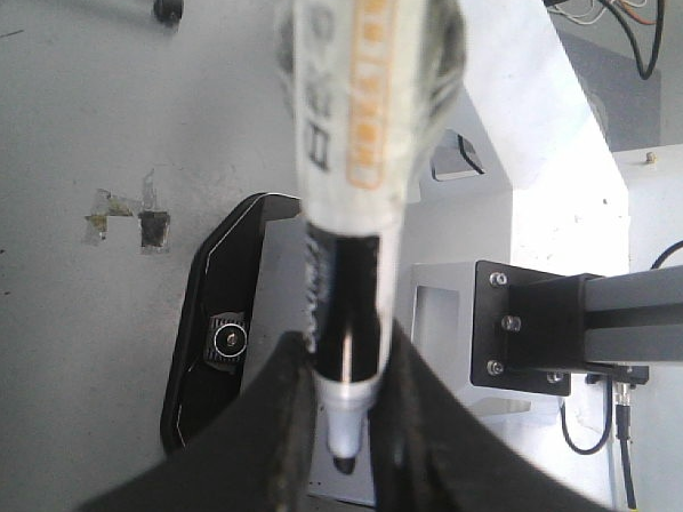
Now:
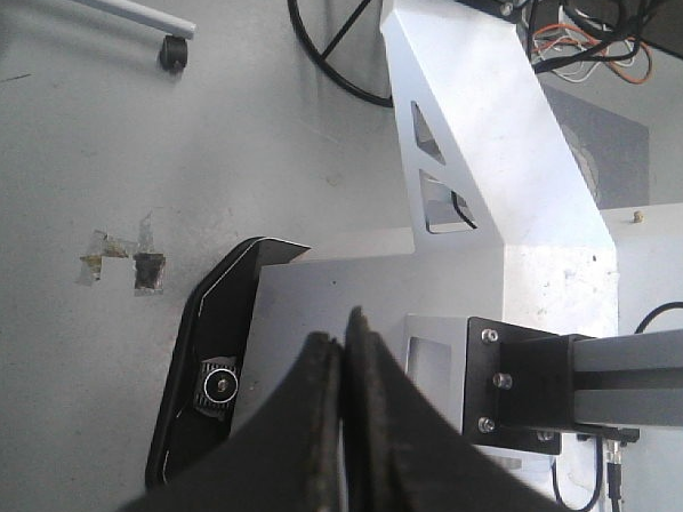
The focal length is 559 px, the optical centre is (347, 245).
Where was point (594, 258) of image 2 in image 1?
[605, 202]
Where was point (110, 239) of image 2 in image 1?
[113, 198]
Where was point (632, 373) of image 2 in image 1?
[645, 310]
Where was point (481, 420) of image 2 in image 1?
[490, 362]
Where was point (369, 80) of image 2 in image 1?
hidden
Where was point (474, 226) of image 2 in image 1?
[481, 172]
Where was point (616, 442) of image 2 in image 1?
[625, 385]
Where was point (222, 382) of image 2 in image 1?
[231, 336]
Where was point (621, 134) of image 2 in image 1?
[632, 78]
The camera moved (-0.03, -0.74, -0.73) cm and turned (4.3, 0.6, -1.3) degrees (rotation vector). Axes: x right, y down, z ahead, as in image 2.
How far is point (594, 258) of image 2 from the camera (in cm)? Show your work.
In image 1: (605, 202)
Lens distortion: small
Without the rotation = (605, 202) rotated by (-4.3, -0.6, 1.3) degrees = (598, 250)
Parallax in y = 250 - 258 = -8 px, too small to triangulate
Depth ≈ 51.1 cm
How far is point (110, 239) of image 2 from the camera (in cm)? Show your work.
In image 1: (113, 198)
Lens distortion: small
Without the rotation = (113, 198) rotated by (-4.3, -0.6, 1.3) degrees = (108, 235)
Parallax in y = 235 - 239 = -4 px, too small to triangulate
Depth ≈ 97.9 cm
